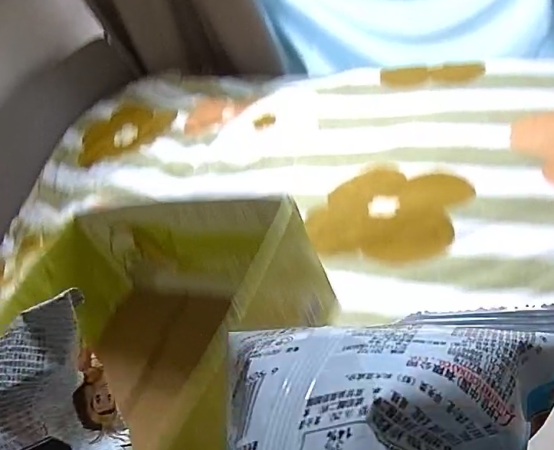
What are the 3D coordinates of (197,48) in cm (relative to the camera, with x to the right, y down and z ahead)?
(-32.7, -69.0, 171.7)

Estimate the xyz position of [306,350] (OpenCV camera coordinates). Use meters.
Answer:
(0.006, 0.029, 0.105)

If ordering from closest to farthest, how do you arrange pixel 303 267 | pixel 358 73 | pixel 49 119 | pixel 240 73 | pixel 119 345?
pixel 303 267
pixel 119 345
pixel 358 73
pixel 49 119
pixel 240 73

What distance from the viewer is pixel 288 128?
44.99 inches

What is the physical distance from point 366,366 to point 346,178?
2.728 feet

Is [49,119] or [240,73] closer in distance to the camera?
[49,119]

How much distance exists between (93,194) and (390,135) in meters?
0.77

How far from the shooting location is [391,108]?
105.5cm

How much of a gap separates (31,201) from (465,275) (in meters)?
1.24

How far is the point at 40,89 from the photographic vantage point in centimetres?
144.3

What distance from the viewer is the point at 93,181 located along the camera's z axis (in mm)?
1262

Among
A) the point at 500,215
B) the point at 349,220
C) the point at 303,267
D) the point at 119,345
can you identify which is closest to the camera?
the point at 303,267

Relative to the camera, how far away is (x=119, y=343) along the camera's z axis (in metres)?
0.50

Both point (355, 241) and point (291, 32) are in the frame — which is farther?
point (291, 32)

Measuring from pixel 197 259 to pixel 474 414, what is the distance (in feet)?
1.33

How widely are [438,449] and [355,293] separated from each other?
0.60m

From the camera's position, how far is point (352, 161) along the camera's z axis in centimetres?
94.5

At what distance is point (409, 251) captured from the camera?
708mm

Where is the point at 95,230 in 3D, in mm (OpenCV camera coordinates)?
(-214, -4, 530)

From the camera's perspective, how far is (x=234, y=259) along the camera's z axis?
442 mm

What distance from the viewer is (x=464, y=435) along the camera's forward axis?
0.08 meters

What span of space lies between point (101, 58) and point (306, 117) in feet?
3.12

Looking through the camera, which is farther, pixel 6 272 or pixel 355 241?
pixel 6 272
